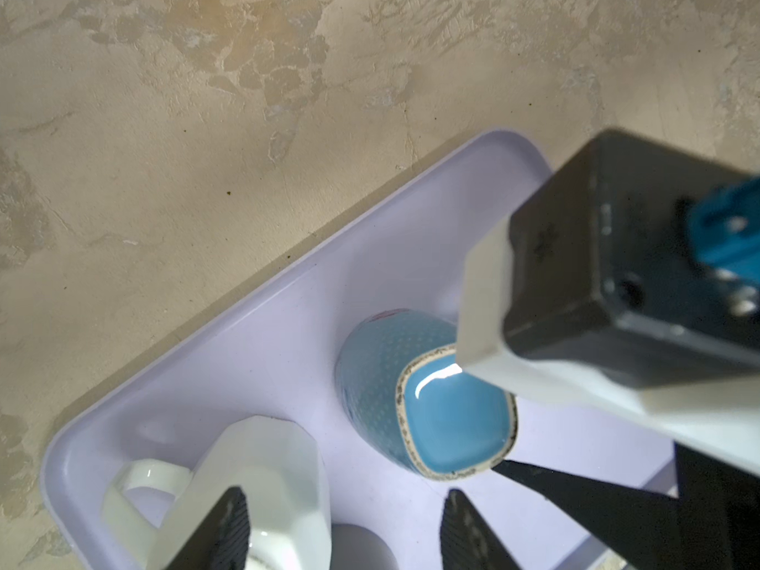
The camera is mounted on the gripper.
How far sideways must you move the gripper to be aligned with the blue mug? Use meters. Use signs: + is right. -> +0.020
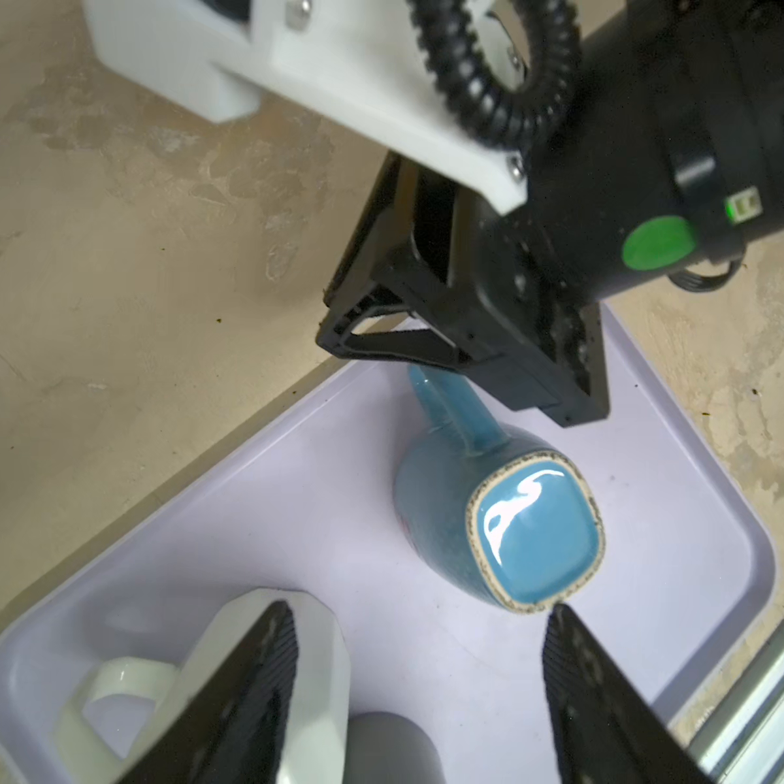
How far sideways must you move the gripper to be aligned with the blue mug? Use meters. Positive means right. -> +0.024
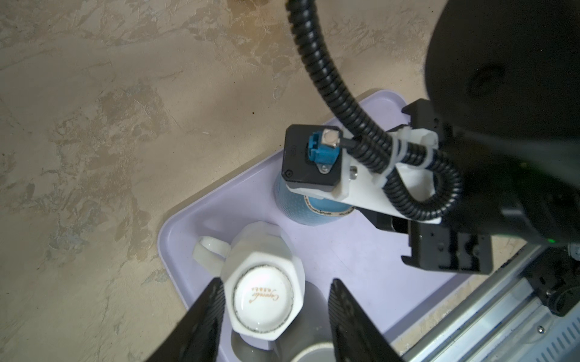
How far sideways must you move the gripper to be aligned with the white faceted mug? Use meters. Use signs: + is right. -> -0.016
